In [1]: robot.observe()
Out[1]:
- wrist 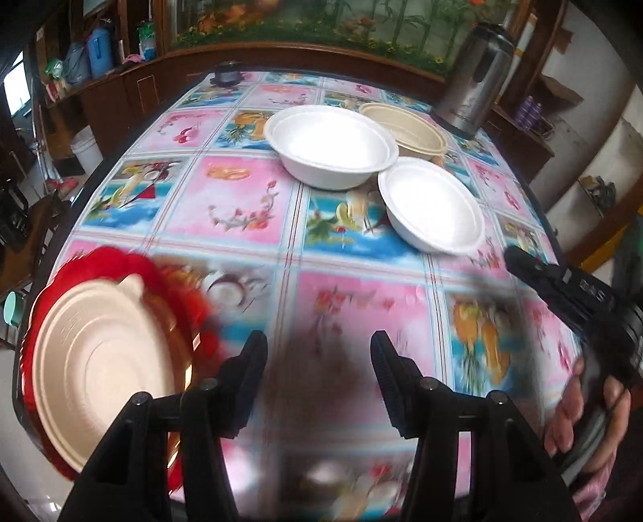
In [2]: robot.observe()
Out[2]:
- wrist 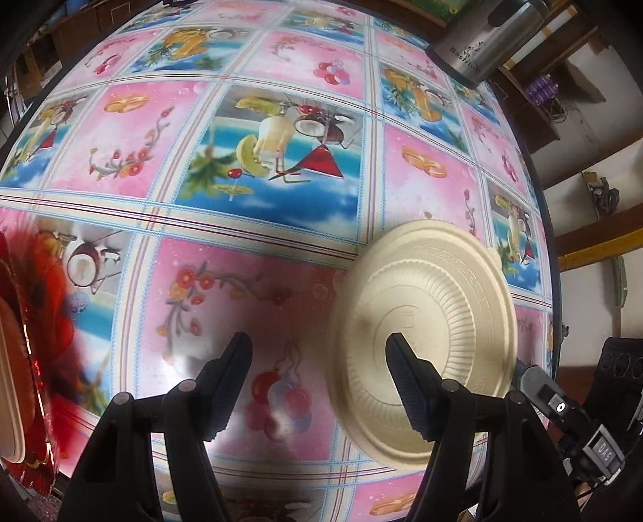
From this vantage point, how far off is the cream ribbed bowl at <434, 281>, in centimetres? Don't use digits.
Sixteen centimetres.
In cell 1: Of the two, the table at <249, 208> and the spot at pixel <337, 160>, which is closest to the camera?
The table at <249, 208>.
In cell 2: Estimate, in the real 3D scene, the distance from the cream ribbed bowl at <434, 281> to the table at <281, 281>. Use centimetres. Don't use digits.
Ten centimetres.
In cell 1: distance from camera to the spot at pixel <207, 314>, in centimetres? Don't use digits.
Nineteen centimetres.
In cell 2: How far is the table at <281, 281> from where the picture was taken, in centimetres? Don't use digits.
Fifteen centimetres.
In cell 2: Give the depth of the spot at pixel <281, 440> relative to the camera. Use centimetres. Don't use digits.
Twelve centimetres.
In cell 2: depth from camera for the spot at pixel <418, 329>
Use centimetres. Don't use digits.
Sixteen centimetres.
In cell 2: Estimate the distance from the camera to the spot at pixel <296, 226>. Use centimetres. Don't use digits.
Sixteen centimetres.
